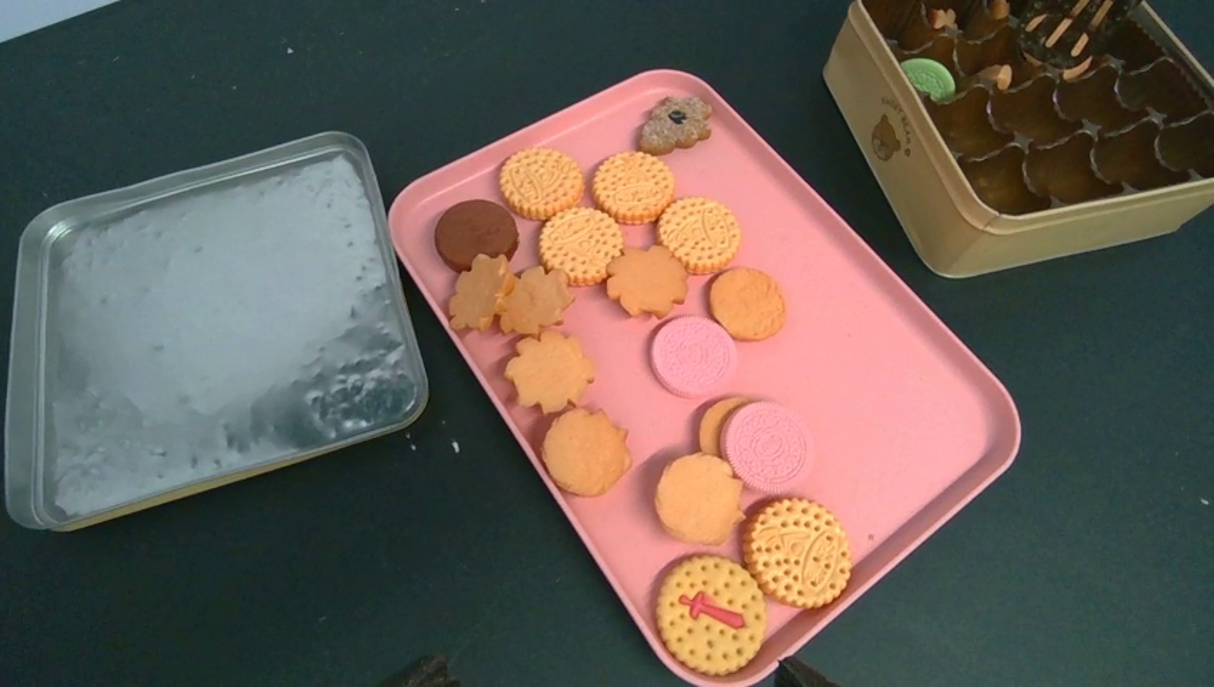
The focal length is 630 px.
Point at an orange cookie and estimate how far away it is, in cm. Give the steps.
Pixel: (634, 178)
Edges: (604, 160), (661, 211)
Size in pixels = √((661 - 604)² + (211 - 160)²) = 76 px
Physical size ≈ 4.6 cm
Distance from the camera = focal length × physical size / size in pixels = 630 × 4.6 / 76 = 38.1 cm
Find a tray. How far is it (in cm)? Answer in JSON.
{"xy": [216, 358], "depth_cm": 31.2}
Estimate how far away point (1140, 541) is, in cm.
29.9
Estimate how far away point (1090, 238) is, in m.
0.349
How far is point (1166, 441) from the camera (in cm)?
32.1
